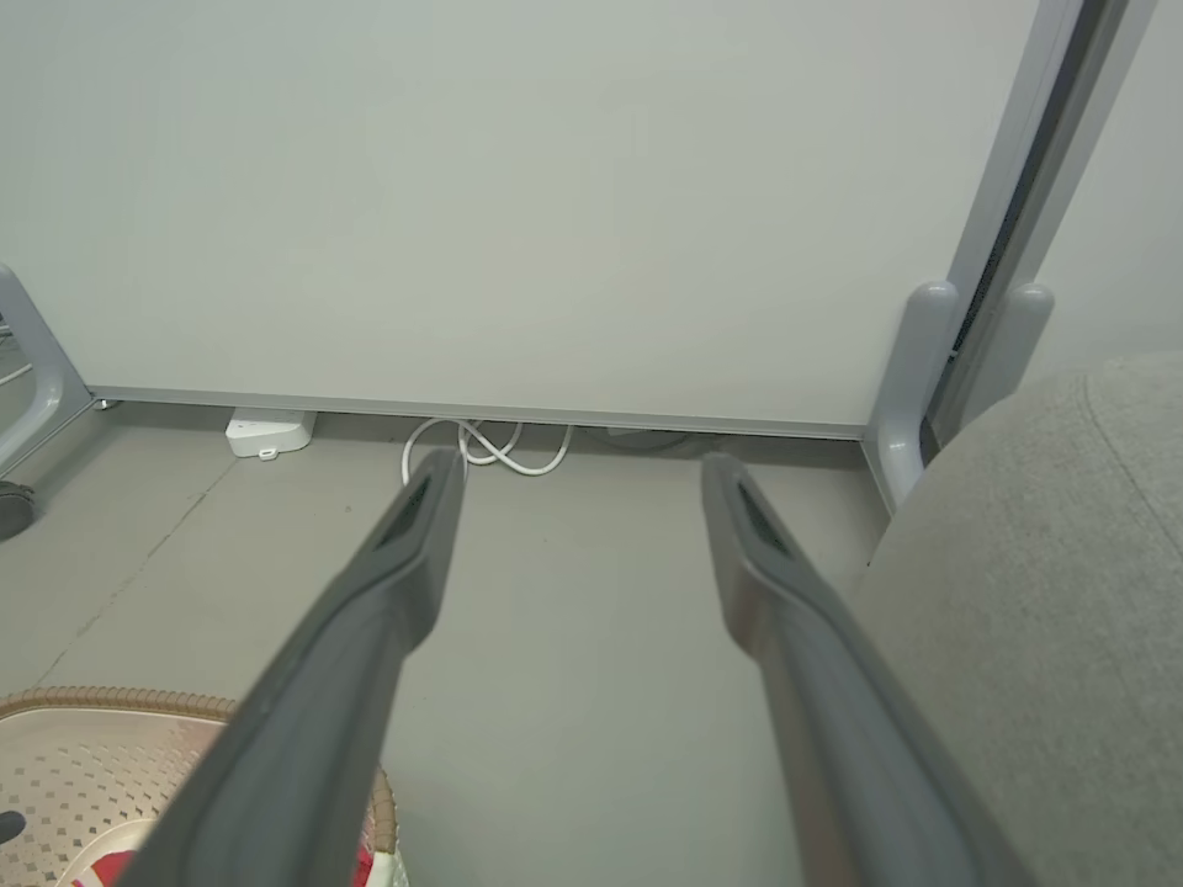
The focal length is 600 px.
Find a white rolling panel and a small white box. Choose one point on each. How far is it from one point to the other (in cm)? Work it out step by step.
White rolling panel: pixel (478, 197), depth ≈ 51.3 cm
Small white box: pixel (268, 433), depth ≈ 72.3 cm
Offset in the image plane ≈ 35.2 cm
Depth offset = 72.3 - 51.3 = 21.0 cm
Distance = sqrt(offset in the image plane^2 + depth offset^2) = sqrt(35.2^2 + 21.0^2) = 41.0 cm
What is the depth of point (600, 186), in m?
0.493
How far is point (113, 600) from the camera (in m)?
0.576
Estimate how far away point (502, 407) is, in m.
0.661
